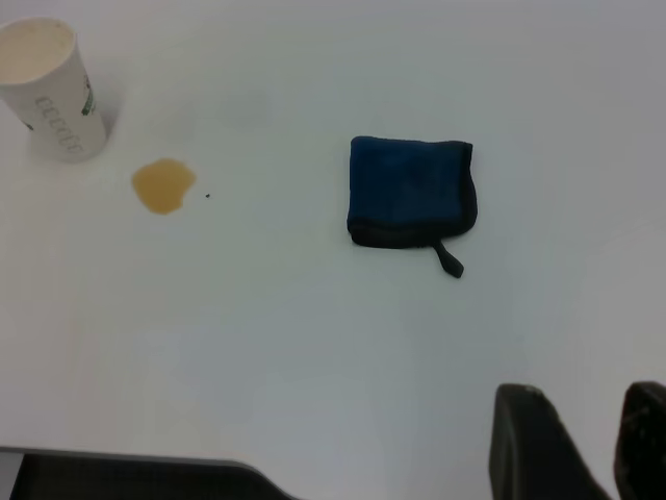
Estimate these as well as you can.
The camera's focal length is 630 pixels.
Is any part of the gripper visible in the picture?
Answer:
Yes, at the lower right.
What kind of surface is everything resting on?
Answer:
Everything is resting on a smooth, pale white tabletop.
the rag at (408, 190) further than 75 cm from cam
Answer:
Nope
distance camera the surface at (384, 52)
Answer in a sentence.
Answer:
It's roughly 69.5 cm from the lens.
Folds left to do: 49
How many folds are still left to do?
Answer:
There are 49 folds left to do.
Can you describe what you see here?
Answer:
A folded dark blue cloth-like item with black edging and a small tab lies on a pale tabletop. A paper cup stands in the upper left corner, with a small yellowish-brown patch and a tiny dark speck near it. Dark gripper fingers show at the lower right.
